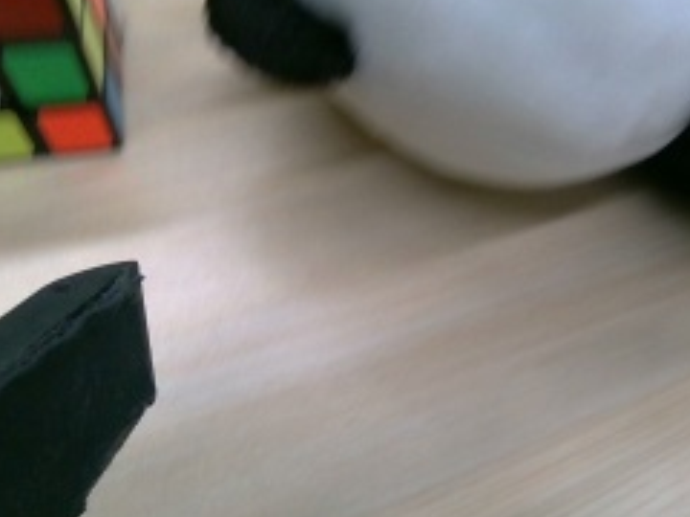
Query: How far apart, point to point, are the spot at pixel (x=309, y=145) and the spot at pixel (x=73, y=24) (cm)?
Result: 6.3 centimetres
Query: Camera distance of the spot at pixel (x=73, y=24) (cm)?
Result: 13.4 centimetres
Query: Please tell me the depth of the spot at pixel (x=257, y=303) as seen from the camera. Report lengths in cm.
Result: 15.0 centimetres
